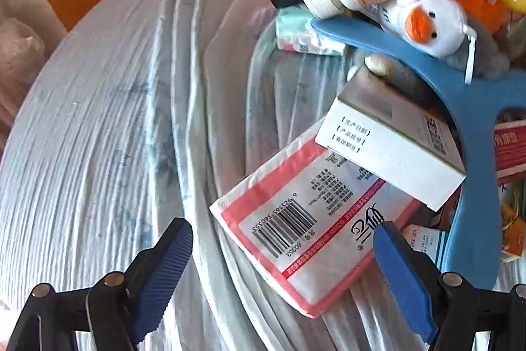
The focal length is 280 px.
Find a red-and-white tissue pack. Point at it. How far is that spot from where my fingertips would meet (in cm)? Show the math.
Where the fingertips would meet: at (279, 221), depth ≈ 13.1 cm
Red-and-white tissue pack: at (305, 215), depth ≈ 14.7 cm
Forward = object depth - fingertip depth = 14.7 - 13.1 = 1.6 cm
Right of the fingertips ≈ 1.4 cm
Down from the fingertips ≈ 0.1 cm
Distance = √(forward² + right² + down²) = √(1.6² + 1.4² + 0.1²) = 2.1 cm
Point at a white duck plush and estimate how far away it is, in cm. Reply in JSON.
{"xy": [429, 18], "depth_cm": 15.4}
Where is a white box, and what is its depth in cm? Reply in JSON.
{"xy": [371, 125], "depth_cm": 12.0}
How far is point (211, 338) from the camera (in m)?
0.154
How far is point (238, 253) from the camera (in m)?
0.182
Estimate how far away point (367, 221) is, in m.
0.145
